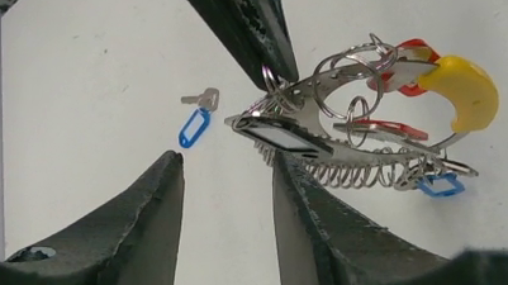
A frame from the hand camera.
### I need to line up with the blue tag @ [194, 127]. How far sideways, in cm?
4.0 centimetres left

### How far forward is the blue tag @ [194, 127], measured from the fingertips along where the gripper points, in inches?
9.0 inches

